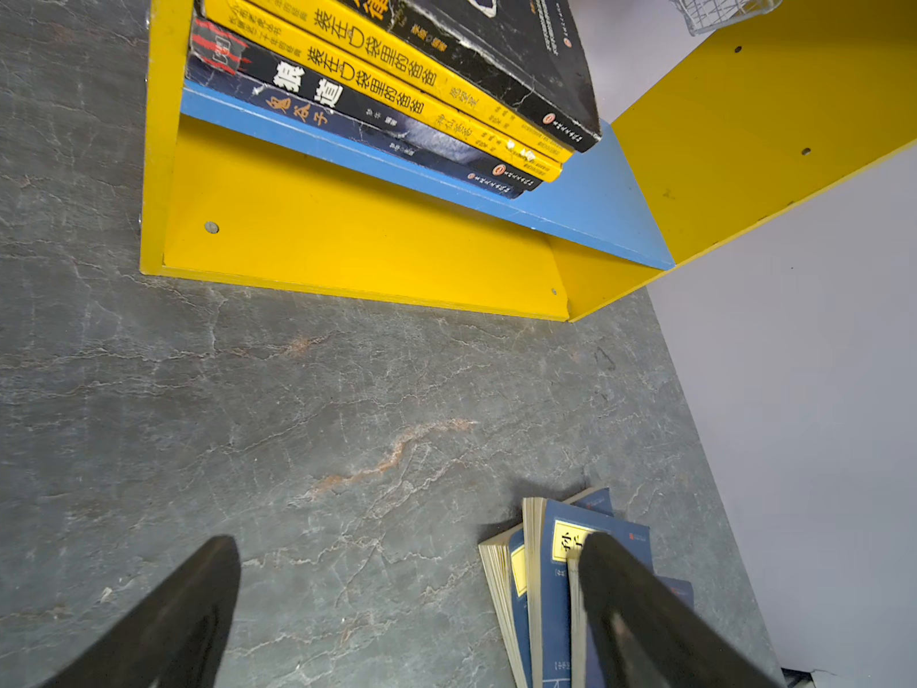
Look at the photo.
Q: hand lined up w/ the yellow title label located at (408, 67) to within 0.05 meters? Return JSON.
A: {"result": false}
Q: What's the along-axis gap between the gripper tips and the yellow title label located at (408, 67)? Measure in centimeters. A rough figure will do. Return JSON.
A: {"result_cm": 14}
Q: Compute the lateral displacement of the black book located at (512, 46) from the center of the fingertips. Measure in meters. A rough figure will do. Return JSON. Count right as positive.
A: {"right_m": 0.06}
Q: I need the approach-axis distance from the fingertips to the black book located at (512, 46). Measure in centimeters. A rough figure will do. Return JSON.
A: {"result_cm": 17}
